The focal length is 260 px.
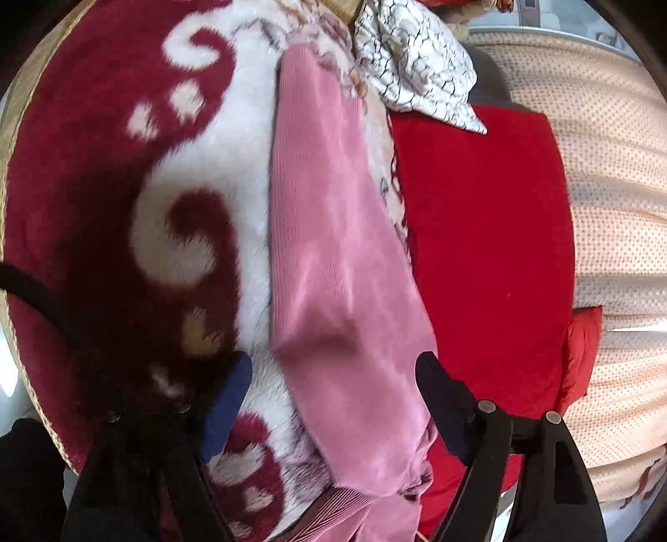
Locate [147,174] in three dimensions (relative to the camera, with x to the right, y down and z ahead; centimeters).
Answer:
(-7.2, -4.4, 7.4)

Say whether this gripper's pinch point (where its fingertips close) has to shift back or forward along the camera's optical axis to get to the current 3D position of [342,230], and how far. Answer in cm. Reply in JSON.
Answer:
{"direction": "forward", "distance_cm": 3.1}

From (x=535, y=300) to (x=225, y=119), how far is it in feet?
2.260

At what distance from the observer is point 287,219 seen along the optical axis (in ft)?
0.432

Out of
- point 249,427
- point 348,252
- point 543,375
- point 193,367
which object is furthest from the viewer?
point 543,375

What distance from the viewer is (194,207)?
95mm

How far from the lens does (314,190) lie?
13.9cm

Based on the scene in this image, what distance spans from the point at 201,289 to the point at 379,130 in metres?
0.319

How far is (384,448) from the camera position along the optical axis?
0.511 ft

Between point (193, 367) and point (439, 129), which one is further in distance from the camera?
point (439, 129)

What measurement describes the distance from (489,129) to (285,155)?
1.915 feet

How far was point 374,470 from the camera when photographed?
0.492 ft

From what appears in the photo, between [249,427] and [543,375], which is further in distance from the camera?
[543,375]

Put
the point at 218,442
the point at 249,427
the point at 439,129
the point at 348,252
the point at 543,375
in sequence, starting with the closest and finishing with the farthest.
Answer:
1. the point at 218,442
2. the point at 249,427
3. the point at 348,252
4. the point at 439,129
5. the point at 543,375

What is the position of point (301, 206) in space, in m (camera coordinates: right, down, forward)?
(-0.017, -0.044, 0.135)

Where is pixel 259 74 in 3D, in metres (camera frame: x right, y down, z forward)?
(-0.046, -0.134, 0.115)

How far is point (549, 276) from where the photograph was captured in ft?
1.568

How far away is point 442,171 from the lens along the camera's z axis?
43.2cm

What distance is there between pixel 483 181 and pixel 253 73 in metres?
0.513

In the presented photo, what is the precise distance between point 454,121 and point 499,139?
158 mm

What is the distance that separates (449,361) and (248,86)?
0.567m

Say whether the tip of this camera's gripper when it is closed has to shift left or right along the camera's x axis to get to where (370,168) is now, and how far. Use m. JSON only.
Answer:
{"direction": "right", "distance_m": 0.044}

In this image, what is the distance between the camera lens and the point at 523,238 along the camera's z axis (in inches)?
18.31

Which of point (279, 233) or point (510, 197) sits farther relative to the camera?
point (510, 197)

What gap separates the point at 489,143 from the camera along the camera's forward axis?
17.31 inches

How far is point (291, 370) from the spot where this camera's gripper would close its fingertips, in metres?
0.027

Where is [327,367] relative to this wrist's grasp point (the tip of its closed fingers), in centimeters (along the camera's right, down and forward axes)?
(-0.2, 1.3, 1.4)
